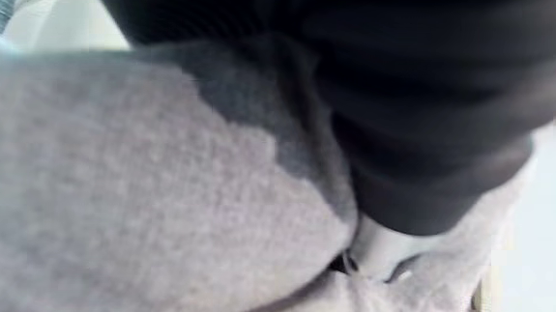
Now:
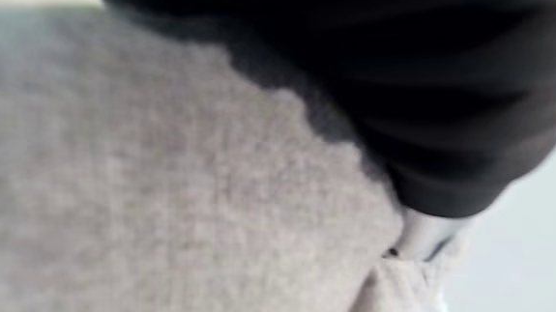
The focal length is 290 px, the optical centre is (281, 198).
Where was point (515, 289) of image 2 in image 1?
out of view
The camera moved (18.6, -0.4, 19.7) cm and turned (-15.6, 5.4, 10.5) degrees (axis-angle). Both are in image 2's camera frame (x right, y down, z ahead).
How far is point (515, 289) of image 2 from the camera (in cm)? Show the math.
Same point in image 1: out of view, so can't triangulate
Depth: about 63.7 cm
